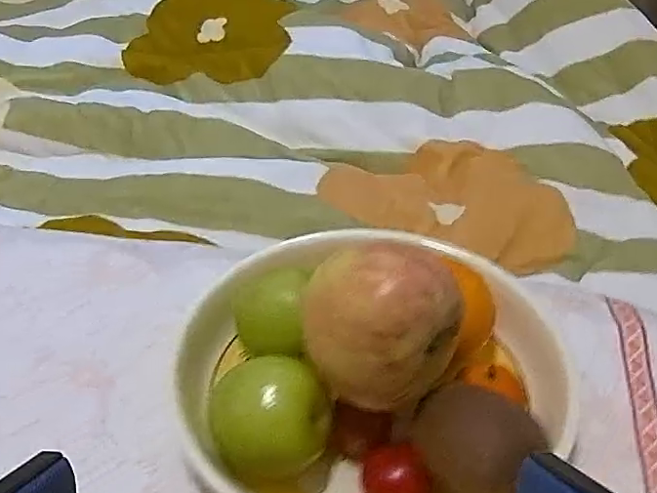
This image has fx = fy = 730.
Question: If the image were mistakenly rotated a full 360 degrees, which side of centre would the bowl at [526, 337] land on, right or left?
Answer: right

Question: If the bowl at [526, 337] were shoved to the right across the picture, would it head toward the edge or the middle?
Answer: the edge

